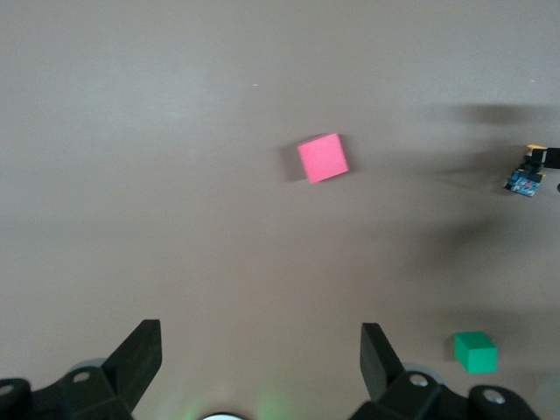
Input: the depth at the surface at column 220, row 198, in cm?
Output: I'd estimate 57.9 cm.
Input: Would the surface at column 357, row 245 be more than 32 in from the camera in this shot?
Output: No
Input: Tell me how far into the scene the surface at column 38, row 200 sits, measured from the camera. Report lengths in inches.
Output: I'd estimate 23.0 in.
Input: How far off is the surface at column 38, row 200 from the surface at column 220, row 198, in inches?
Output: ~12.6 in
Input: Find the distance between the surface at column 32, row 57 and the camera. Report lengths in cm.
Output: That's 52.8 cm.
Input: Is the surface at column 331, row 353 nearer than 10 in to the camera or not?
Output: No
